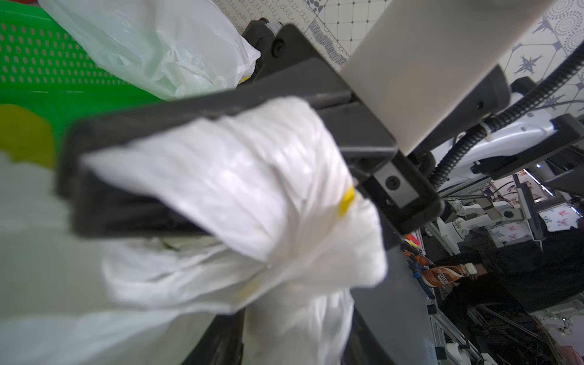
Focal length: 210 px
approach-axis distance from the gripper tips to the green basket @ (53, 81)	0.251 m
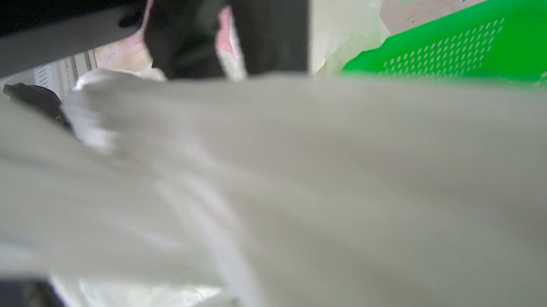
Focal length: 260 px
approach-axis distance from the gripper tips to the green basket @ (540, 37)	0.225 m
